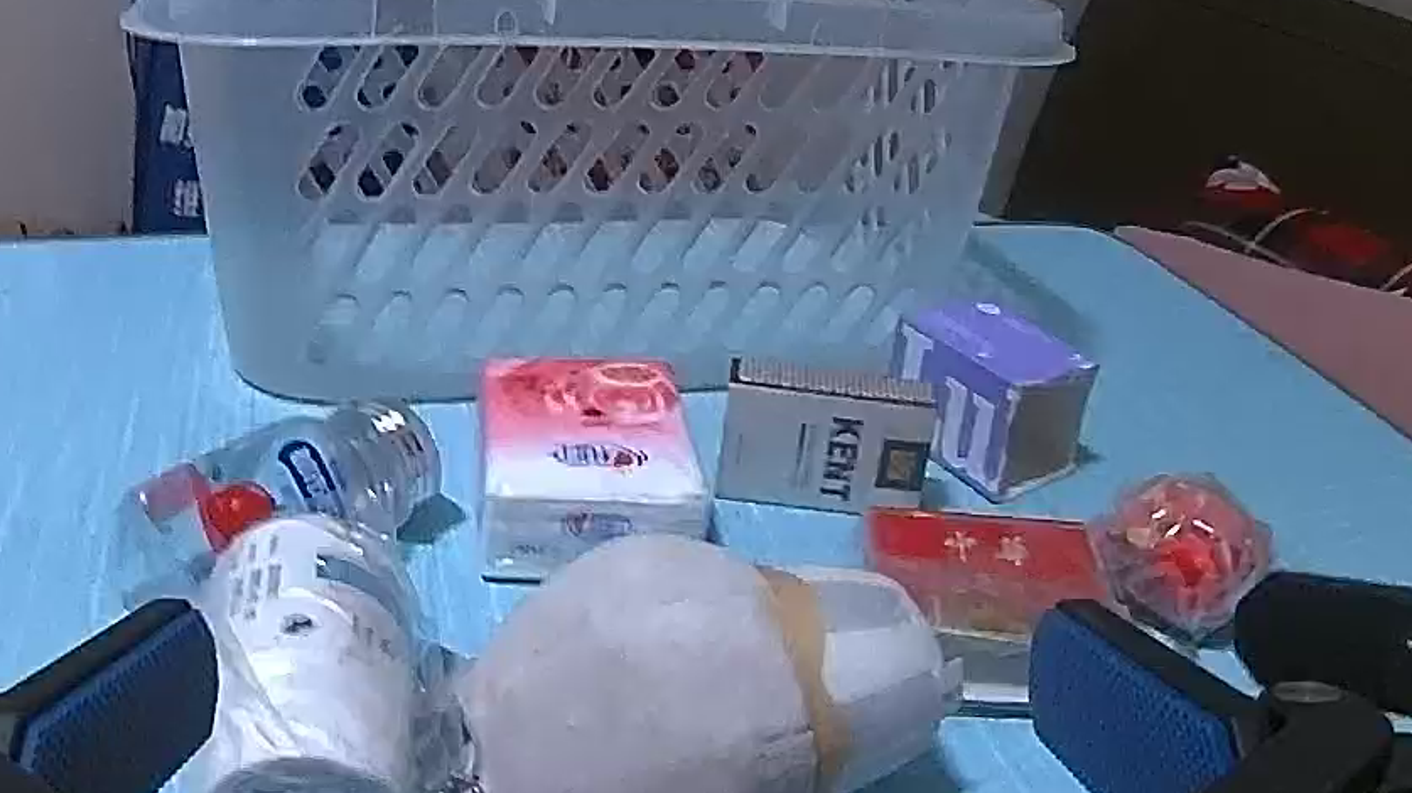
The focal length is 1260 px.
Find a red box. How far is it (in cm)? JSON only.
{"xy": [986, 564], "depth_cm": 28.1}
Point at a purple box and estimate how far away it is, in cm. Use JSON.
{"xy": [991, 395], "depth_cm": 34.9}
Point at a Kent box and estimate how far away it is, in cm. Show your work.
Pixel: (817, 454)
Opposite edges: (724, 429), (929, 453)
Size in the image = sqrt((929 - 724)**2 + (453 - 429)**2) = 206 px
Real size ~ 5.6 cm
Distance from the camera = focal length * real size / size in the image = 1260 * 5.6 / 206 = 34.3 cm
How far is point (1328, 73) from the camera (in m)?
1.13
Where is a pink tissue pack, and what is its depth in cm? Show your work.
Pixel: (589, 459)
Opposite edges: (480, 471), (701, 468)
Size in the image = sqrt((701 - 480)**2 + (471 - 468)**2) = 221 px
Real size ~ 5.4 cm
Distance from the camera = focal length * real size / size in the image = 1260 * 5.4 / 221 = 30.8 cm
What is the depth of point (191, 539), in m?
0.26
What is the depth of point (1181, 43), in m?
1.31
